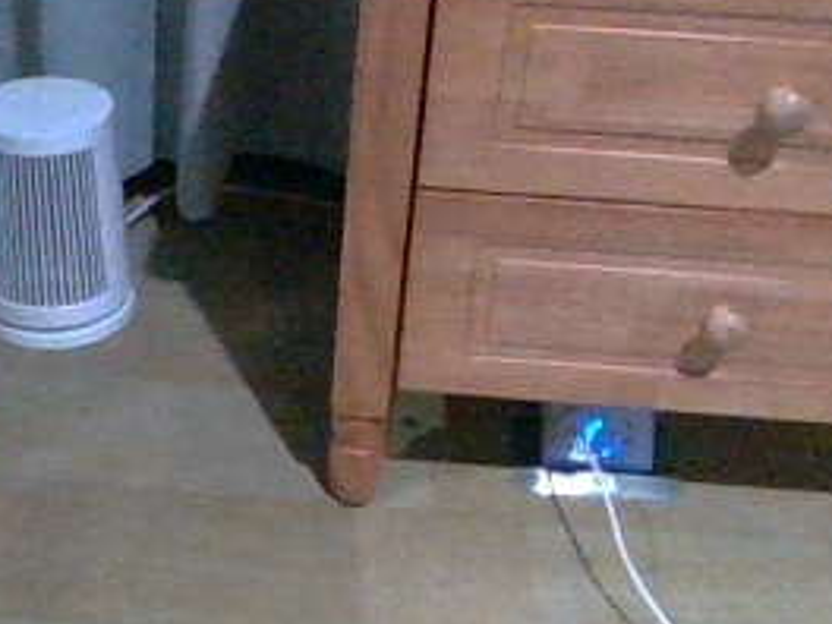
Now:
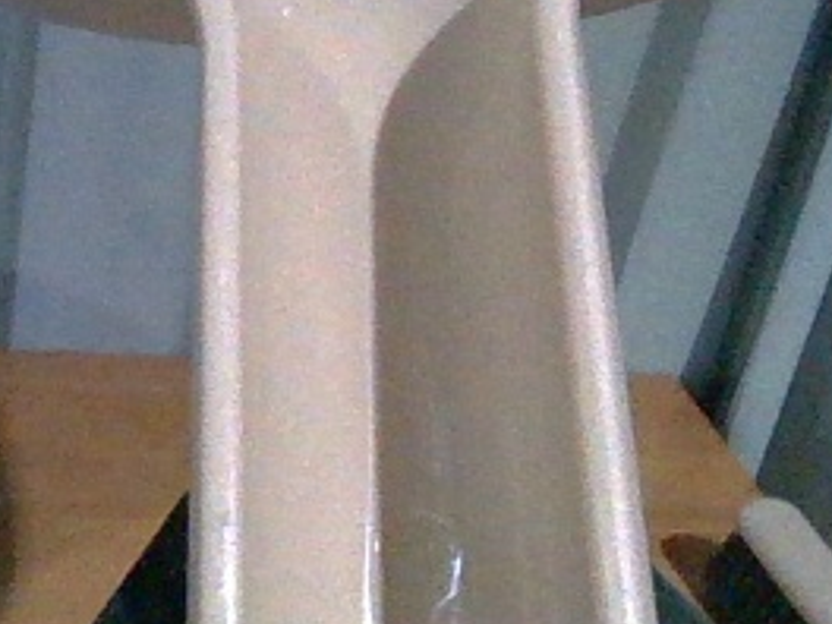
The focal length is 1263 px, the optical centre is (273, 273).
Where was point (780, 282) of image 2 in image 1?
out of view
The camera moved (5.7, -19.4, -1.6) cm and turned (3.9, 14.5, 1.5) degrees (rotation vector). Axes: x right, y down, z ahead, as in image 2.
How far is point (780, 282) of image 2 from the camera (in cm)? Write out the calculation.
In image 1: out of view, so can't triangulate
Estimated depth ≈ 78.9 cm
